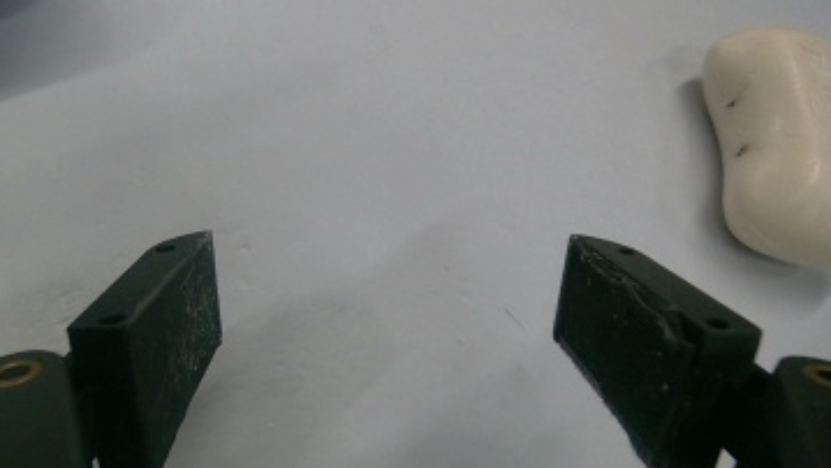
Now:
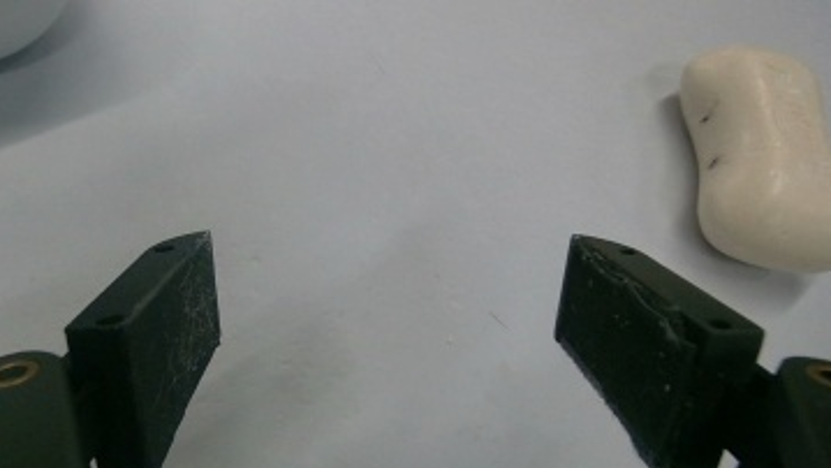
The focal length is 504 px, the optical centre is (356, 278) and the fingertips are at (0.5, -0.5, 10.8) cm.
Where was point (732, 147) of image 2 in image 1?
[763, 133]
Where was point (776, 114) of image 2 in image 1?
[811, 99]
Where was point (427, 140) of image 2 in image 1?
[435, 120]
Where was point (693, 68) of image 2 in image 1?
[718, 49]
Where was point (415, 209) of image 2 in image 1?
[423, 195]
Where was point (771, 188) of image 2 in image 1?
[809, 177]
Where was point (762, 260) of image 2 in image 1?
[794, 256]
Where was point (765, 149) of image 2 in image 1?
[800, 135]
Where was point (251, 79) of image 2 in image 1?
[244, 49]
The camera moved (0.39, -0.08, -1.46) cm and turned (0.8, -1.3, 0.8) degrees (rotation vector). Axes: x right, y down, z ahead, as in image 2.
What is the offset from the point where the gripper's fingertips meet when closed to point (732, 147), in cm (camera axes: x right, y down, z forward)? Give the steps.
Match in image 1: (763, 133)
Lens distortion: small
With the camera's turn undone = (763, 133) rotated by (-0.8, 1.3, -0.8) degrees = (778, 132)
Disparity in x = 778 - 732 = 46 px
Pixels from centre = 778 - 356 = 422 px
Depth = (focal length * move right - pixels from centre * move ahead) / disparity = (504 * 0.39 - 422 * (-1.46)) / 46 = (196.56 - (-616.12)) / 46 = 812.68 / 46 = 17.7 cm
Right of the camera ~ 13.4 cm
Down from the camera ~ -4.7 cm
From the fingertips = (right, down, depth) - fingertips = (13.4, -4.7, 17.7) - (0.5, -0.5, 10.8) = (12.9, -4.2, 6.9) cm
If I closed now, would that point be between the fingertips? no
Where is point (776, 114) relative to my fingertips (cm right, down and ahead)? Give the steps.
Match in image 1: (811, 99)
Lens distortion: small
With the camera's turn undone = (811, 99) rotated by (-0.8, 1.3, -0.8) degrees = (827, 97)
Disparity in x = 827 - 776 = 51 px
Pixels from centre = 827 - 356 = 471 px
Depth = (focal length * move right - pixels from centre * move ahead) / disparity = (504 * 0.39 - 471 * (-1.46)) / 51 = (196.56 - (-687.66)) / 51 = 884.22 / 51 = 17.3 cm
Right of the camera ~ 14.6 cm
Down from the camera ~ -5.7 cm
From the fingertips = (right, down, depth) - fingertips = (14.6, -5.7, 17.3) - (0.5, -0.5, 10.8) = (14.1, -5.2, 6.5) cm
If I closed now, would that point be between the fingertips? no
